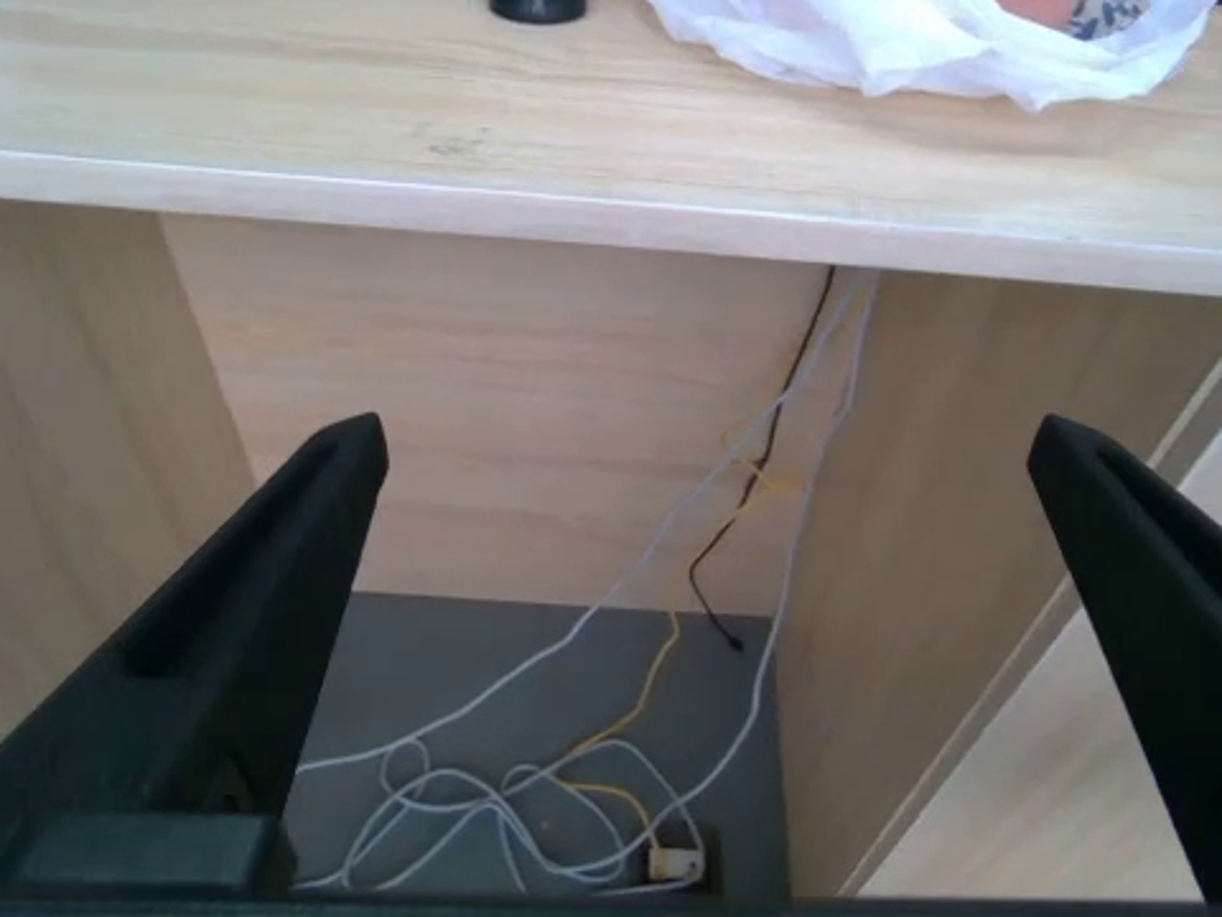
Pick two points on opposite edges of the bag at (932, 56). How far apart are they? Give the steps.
True size ~ 19.6 cm
Edge pixels: (724, 56), (1182, 56)
Size in pixels = 1182 - 724 = 458 px
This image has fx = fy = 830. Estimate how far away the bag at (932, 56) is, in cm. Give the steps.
Distance = focal length * true size / size in pixels = 830 * 19.6 / 458 = 35.5 cm
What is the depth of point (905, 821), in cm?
68.1
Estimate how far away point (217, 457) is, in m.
1.00
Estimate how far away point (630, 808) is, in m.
1.09
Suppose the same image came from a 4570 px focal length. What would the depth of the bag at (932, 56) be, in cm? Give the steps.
Distance = focal length * true size / size in pixels = 4570 * 19.6 / 458 = 195.6 cm
